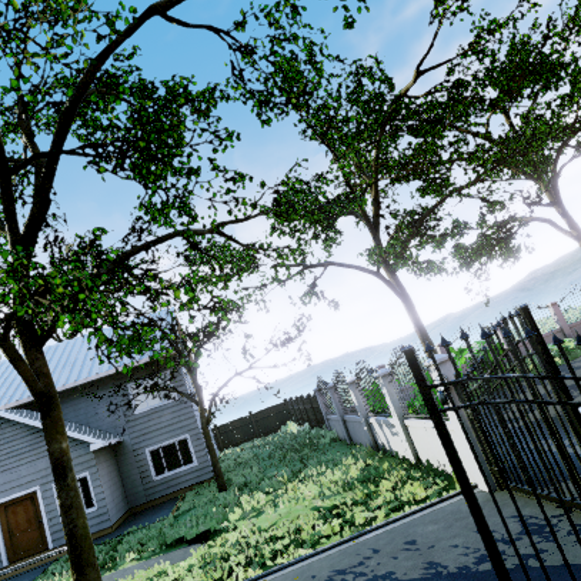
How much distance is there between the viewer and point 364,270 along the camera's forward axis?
22.7 meters

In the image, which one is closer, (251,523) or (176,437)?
(251,523)

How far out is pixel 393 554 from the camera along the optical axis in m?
7.37

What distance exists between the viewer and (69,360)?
2233cm

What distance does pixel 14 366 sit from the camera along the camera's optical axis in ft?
29.8

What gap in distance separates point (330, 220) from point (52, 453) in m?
18.3

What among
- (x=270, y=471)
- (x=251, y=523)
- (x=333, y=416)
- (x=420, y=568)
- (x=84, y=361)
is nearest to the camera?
(x=420, y=568)

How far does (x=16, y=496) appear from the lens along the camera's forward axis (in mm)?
16170

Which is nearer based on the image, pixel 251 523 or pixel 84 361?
pixel 251 523

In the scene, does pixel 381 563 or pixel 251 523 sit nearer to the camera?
pixel 381 563

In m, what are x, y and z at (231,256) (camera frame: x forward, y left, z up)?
(19.65, 2.61, 1.45)

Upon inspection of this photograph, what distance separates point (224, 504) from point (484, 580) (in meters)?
9.97

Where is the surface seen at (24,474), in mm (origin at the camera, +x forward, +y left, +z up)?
(16390, 9939, -6885)

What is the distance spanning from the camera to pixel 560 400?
13.3 ft

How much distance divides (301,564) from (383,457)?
5.99m

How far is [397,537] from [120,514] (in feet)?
45.5

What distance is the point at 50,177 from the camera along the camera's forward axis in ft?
32.9

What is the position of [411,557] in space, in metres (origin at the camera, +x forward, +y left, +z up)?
(7.06, -1.82, -4.08)

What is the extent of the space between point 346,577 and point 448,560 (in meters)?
1.61

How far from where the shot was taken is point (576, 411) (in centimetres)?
617

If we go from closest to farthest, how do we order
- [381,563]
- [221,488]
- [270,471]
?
[381,563] < [221,488] < [270,471]

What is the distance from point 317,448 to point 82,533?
11.5m

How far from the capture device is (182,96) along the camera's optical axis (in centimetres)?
899
